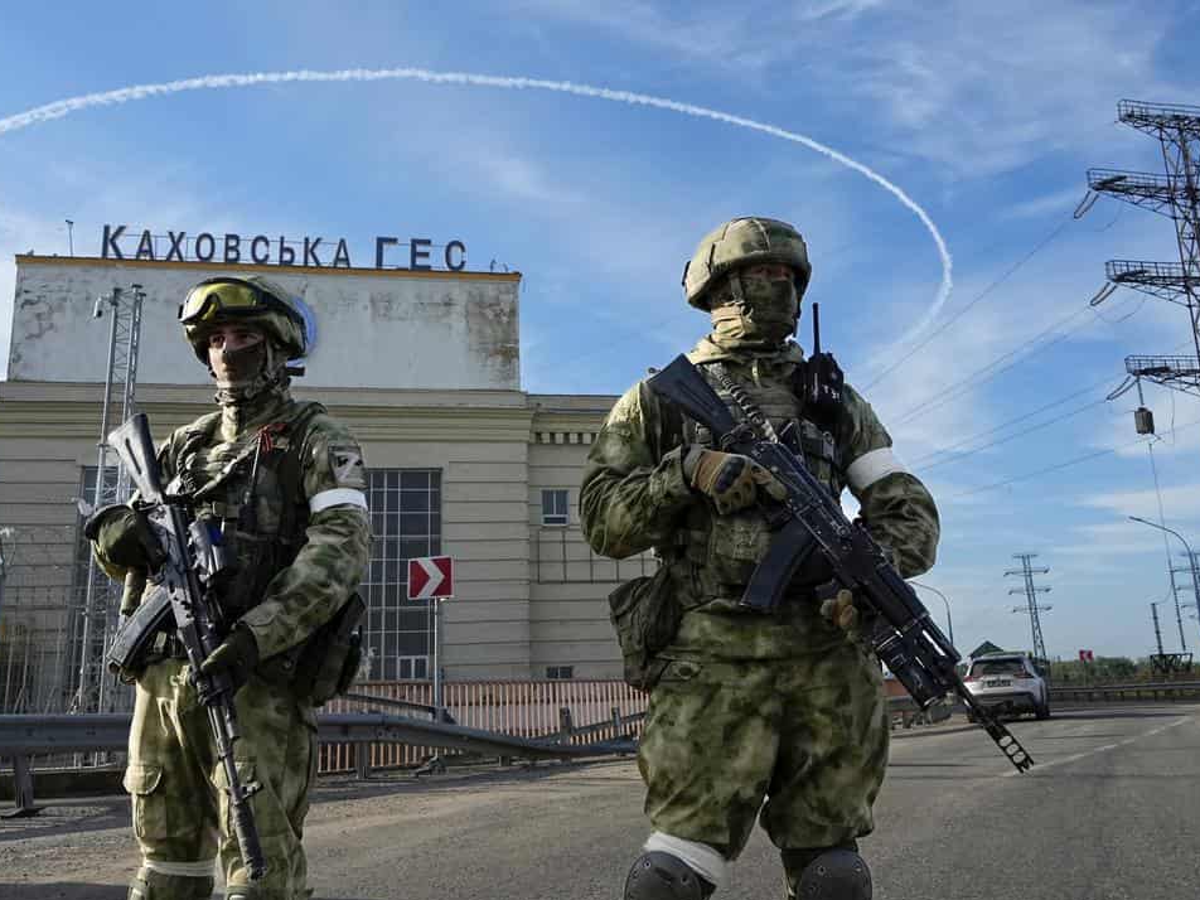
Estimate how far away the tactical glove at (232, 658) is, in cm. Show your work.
Opposite edges: (247, 625), (201, 679)
Real size ≈ 18.2 cm
Size in pixels = √((247 - 201)² + (679 - 625)²) = 71 px
Focal length ≈ 1090 px
Depth = focal length · real size / size in pixels = 1090 · 18.2 / 71 = 279.4 cm
